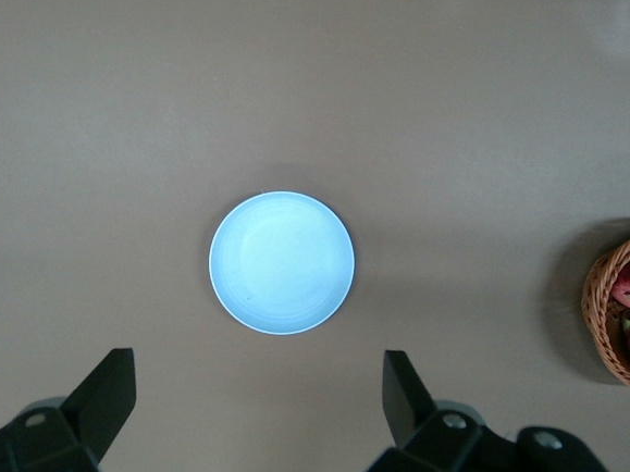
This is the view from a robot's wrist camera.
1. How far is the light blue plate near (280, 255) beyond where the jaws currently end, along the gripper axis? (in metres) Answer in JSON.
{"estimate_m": 0.429}
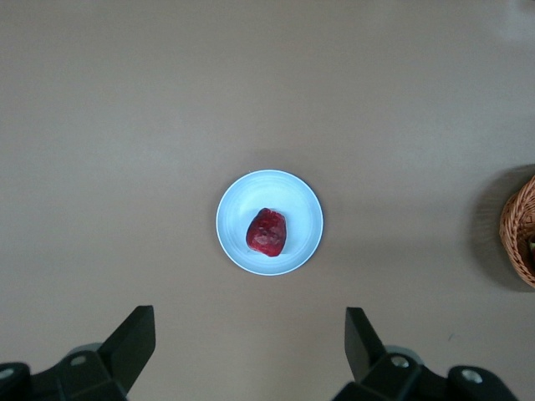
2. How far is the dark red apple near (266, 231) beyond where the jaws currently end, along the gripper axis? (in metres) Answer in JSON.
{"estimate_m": 0.380}
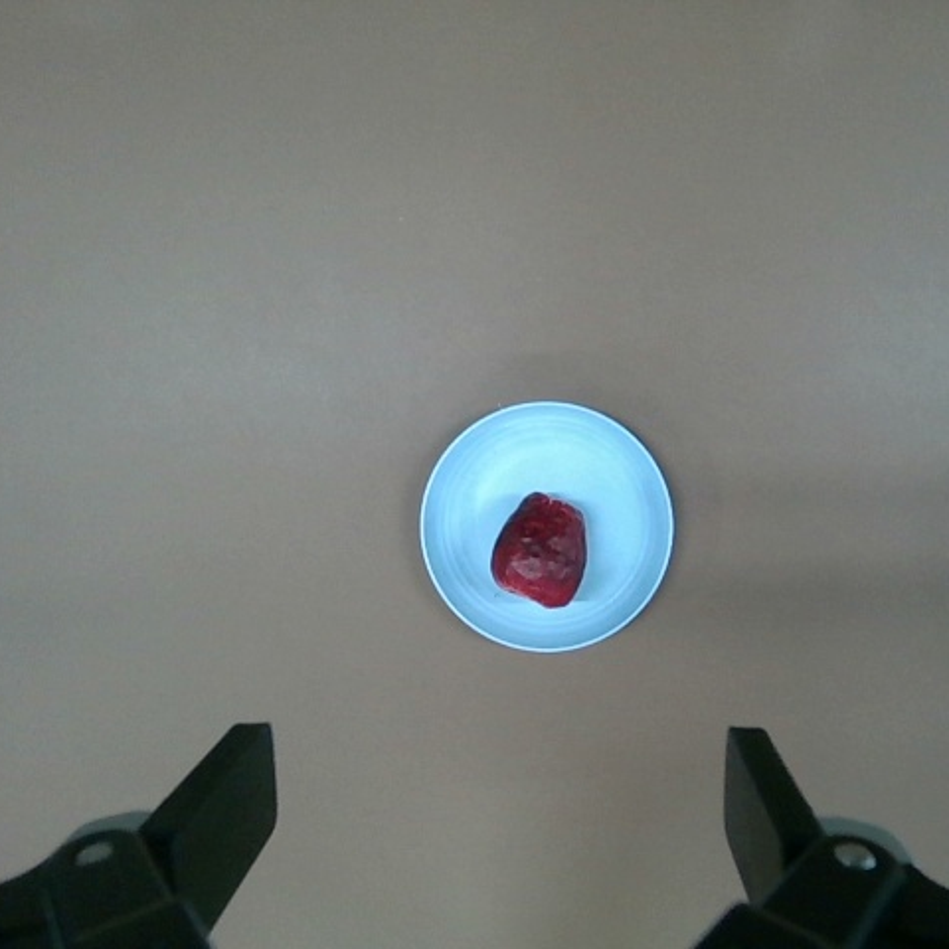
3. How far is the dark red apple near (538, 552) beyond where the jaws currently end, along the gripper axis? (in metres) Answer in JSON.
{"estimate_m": 0.379}
